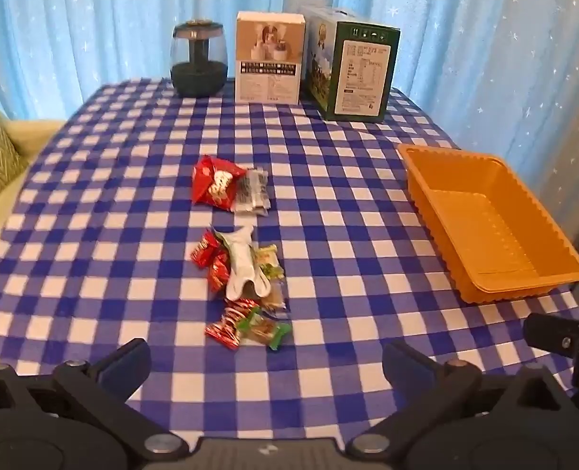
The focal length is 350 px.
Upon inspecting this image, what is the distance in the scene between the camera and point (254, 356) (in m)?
0.310

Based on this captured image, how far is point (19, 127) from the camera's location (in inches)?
39.24

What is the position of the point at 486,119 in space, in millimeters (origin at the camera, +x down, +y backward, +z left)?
(-359, -927, -604)

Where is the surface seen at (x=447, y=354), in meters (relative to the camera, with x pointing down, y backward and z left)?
(0.121, -0.325, -0.165)

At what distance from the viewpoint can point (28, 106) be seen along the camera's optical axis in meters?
1.079

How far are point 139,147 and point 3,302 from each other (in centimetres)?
33.6

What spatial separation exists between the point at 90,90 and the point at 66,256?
947 mm

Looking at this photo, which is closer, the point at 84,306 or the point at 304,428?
the point at 304,428

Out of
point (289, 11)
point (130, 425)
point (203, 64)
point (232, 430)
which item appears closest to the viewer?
point (130, 425)

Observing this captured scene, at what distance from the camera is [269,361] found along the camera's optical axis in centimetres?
30.7

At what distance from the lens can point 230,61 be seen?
0.807 metres

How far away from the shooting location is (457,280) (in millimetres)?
384

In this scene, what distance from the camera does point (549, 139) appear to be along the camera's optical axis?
94.9 centimetres

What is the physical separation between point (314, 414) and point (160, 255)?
0.241 m

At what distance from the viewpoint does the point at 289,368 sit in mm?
304

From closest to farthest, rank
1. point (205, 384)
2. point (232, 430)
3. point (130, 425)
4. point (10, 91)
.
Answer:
point (130, 425)
point (232, 430)
point (205, 384)
point (10, 91)

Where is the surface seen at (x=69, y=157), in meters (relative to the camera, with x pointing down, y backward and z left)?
(-0.138, -0.513, 0.372)

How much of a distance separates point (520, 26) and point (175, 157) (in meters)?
0.963

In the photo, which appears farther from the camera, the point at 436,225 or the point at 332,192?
the point at 332,192

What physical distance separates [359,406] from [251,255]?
0.189 m

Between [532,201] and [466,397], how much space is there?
1.646 ft

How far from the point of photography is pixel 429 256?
428 millimetres

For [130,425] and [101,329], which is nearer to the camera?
[130,425]
